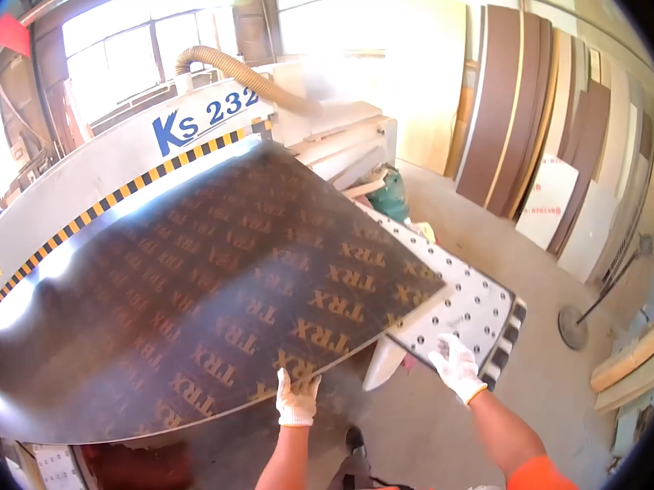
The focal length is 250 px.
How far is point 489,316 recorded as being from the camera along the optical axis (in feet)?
2.066

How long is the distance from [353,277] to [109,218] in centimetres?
134.2

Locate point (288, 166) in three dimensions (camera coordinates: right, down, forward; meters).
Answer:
(-0.205, -0.430, 1.311)

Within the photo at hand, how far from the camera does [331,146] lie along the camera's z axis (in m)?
1.685

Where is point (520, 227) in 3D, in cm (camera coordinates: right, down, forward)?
(222.8, -17.6, 223.6)

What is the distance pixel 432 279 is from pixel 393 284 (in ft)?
0.438

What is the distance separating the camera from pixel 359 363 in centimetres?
131.4

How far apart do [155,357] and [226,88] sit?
1.365 meters

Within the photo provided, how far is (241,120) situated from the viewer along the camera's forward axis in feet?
4.361

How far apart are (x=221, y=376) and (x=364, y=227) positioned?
0.684 metres

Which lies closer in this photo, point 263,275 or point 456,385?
point 456,385

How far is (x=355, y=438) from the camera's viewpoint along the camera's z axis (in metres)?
1.048

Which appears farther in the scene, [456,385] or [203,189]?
[203,189]

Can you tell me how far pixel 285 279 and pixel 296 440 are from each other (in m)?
0.483

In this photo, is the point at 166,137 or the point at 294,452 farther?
the point at 166,137

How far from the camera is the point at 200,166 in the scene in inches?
52.29

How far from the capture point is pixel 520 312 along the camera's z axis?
24.65 inches

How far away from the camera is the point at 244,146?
1.535 metres

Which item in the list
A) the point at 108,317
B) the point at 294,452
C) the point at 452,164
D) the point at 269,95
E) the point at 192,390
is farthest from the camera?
the point at 452,164

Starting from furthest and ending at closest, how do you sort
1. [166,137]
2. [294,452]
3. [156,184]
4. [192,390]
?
[156,184] > [166,137] > [192,390] > [294,452]

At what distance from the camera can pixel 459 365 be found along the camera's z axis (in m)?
0.417

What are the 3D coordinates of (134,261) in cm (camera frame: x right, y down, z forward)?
(-79.4, 7.4, 81.4)

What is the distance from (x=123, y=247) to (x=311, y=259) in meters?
0.864
